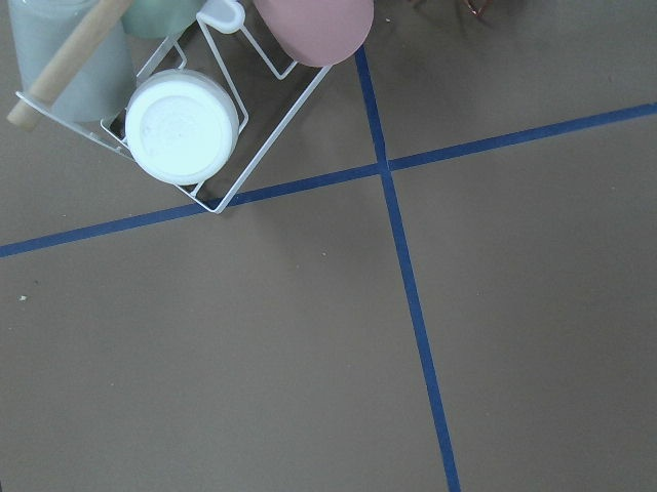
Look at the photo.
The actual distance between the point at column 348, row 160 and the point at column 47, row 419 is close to 35.5 centimetres.
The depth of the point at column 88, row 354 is 42.6 centimetres.
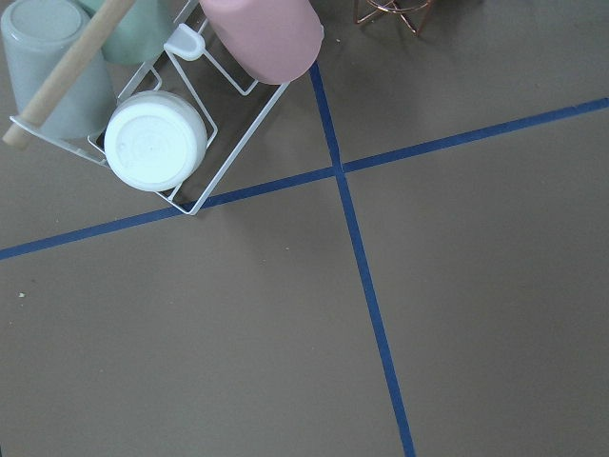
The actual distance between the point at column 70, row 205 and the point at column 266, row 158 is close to 20.6 centimetres.
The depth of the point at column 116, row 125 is 27.6 centimetres.
